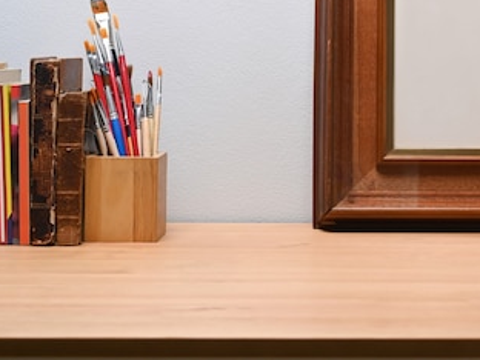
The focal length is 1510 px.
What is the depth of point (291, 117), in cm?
184.5
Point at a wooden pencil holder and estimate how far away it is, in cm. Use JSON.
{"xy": [125, 197], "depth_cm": 169.8}
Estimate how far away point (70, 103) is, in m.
1.68
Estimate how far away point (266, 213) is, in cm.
184.5
